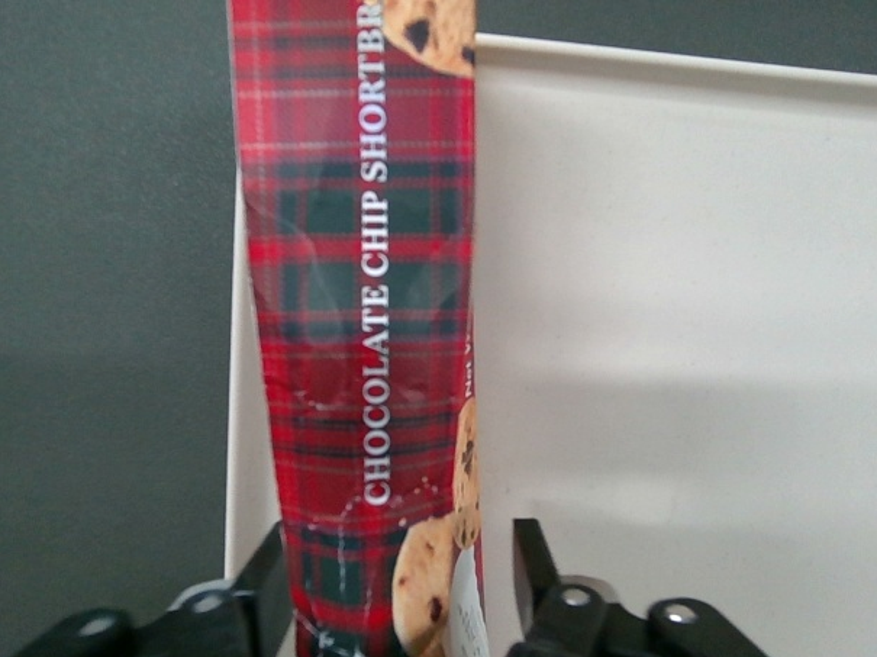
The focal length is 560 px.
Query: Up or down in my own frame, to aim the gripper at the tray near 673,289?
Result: Go up.
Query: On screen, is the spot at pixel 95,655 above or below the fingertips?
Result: The spot at pixel 95,655 appears below the fingertips in the camera image.
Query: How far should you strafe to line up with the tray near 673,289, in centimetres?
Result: About 8.9 cm right, I think.
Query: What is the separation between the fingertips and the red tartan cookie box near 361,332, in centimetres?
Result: My estimate: 9.2 cm.
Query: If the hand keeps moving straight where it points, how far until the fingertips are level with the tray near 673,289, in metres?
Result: 0.036 m in the pointing direction.
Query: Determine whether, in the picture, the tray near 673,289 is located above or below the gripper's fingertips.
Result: In the picture, the tray near 673,289 is above the gripper's fingertips.
